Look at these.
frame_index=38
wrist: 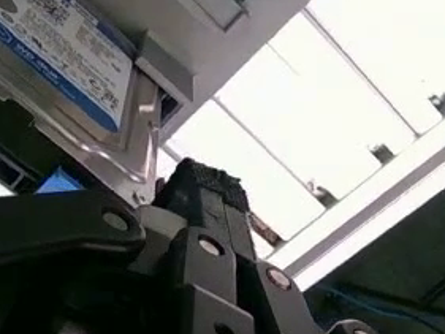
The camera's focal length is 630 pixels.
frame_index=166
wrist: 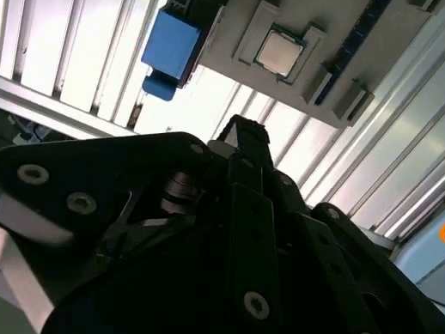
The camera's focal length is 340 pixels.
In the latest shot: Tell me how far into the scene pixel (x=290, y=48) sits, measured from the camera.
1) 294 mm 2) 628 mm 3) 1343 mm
1)
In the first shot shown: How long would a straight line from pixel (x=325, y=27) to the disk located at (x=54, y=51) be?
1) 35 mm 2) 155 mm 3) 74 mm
2)
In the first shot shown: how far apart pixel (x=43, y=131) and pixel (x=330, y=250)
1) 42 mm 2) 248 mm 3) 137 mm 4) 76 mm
2)
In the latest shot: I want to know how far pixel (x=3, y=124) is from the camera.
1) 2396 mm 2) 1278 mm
2)
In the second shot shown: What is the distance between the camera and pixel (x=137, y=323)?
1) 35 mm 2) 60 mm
2)
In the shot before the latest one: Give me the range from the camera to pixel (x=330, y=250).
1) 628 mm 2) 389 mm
2)
